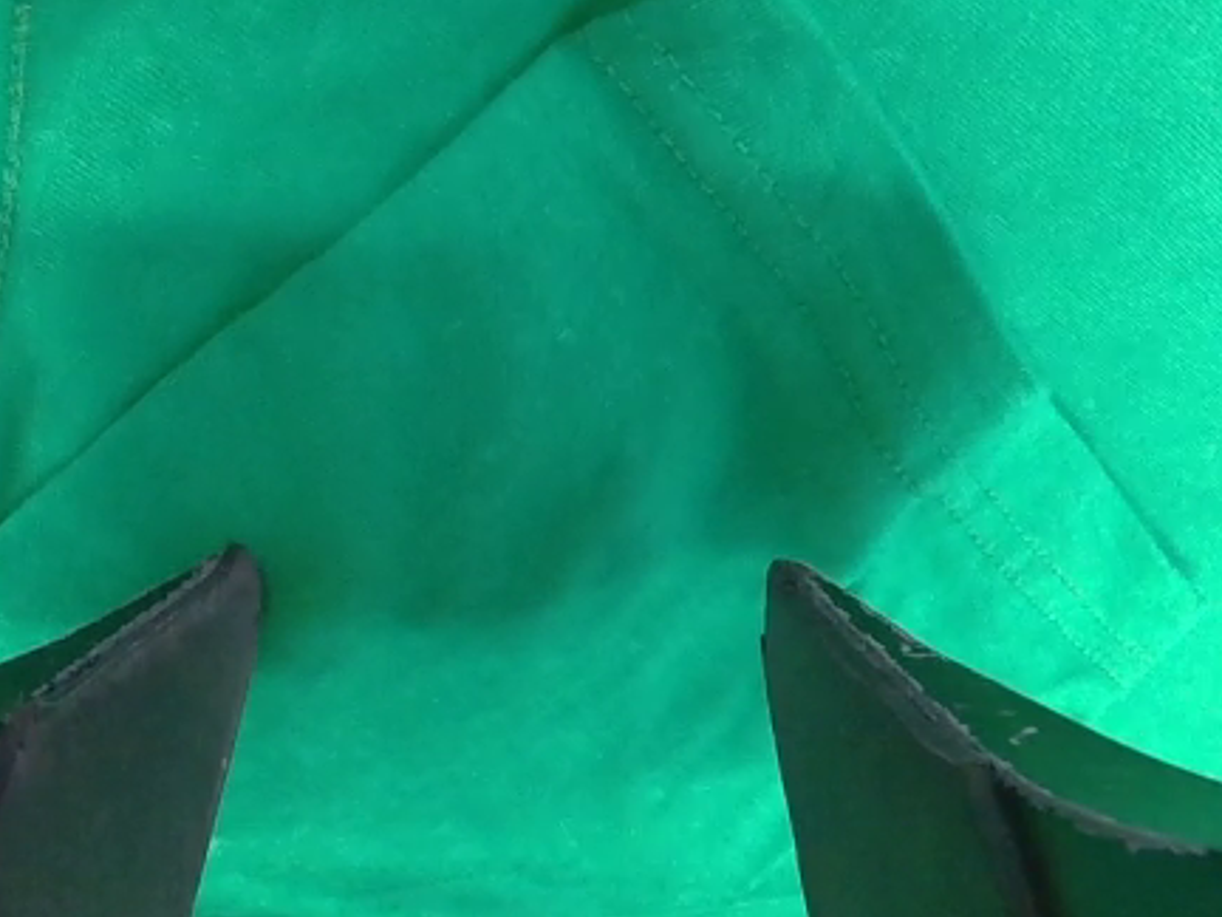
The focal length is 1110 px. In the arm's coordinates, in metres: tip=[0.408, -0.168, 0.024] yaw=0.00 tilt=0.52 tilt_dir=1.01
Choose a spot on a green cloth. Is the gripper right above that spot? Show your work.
Green cloth: pixel (516, 199)
Where the gripper would land: (485, 542)
Error right in the picture ~ 0.004 m
Error up in the picture ~ 0.049 m
Picture right, in the arm's axes = (cos(yaw), sin(yaw)) = (cos(0.00), sin(0.00)) = (1.000, 0.000)
Picture up, in the arm's axes = (-sin(yaw), cos(yaw)) = (0.000, 1.000)
Move = error right * picture right + error up * picture up = 0.004 * (1.000, 0.000) + 0.049 * (0.000, 1.000) = (0.004, 0.049) m
Goal = tip + move = (0.408, -0.168) + (0.004, 0.049) = (0.412, -0.119) m
Length of the move = sqrt(0.004**2 + 0.049**2) = 0.049 m
Lined up (within 0.02 m)? 0.049 >= 0.02, so no
